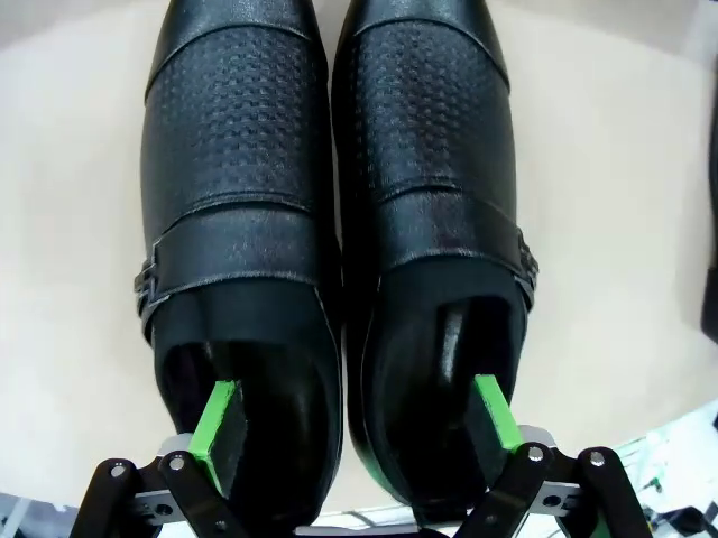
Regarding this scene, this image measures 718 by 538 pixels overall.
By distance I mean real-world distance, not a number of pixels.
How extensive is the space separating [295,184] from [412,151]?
41 mm

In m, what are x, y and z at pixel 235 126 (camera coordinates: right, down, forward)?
(-0.041, -0.050, 0.126)

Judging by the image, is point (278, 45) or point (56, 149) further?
point (56, 149)

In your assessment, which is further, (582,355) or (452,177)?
(582,355)

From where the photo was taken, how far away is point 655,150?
220mm

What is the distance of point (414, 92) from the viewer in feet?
0.450

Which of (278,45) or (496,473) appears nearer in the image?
(496,473)

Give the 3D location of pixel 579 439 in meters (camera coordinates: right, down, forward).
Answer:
(0.183, 0.137, 0.284)

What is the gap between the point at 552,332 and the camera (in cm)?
24.5

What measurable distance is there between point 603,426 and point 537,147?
9.41 inches

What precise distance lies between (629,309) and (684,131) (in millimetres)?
143

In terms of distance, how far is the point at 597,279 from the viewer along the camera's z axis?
0.786ft

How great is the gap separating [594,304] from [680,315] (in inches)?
4.53

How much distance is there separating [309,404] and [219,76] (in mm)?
118

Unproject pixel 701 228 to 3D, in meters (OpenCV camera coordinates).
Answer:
(0.280, -0.038, 0.246)

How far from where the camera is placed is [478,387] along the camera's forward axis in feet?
0.413

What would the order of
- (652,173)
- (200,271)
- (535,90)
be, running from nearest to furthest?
1. (200,271)
2. (535,90)
3. (652,173)

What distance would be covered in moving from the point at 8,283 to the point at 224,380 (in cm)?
18.4

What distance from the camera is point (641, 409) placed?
290 millimetres

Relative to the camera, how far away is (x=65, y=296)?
7.56 inches

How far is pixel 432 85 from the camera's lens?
0.139m

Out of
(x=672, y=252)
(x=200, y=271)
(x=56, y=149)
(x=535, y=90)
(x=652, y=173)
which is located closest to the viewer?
(x=200, y=271)

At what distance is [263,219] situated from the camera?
0.385ft
